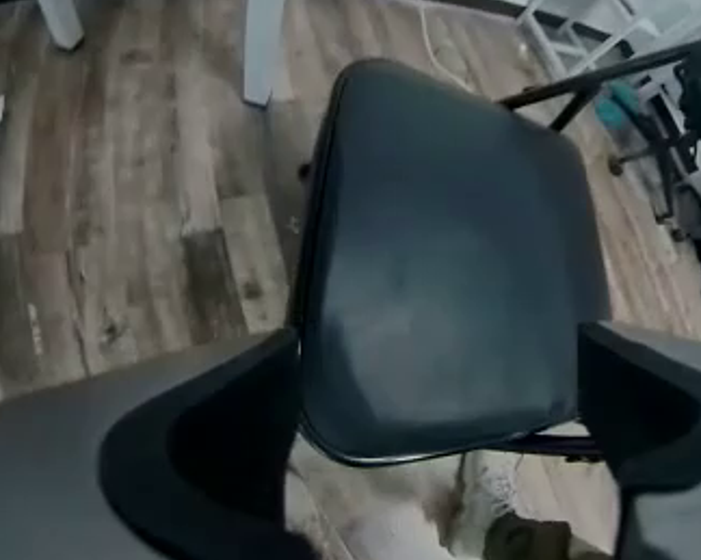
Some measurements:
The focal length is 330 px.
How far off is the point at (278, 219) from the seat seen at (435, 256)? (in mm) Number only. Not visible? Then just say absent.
438

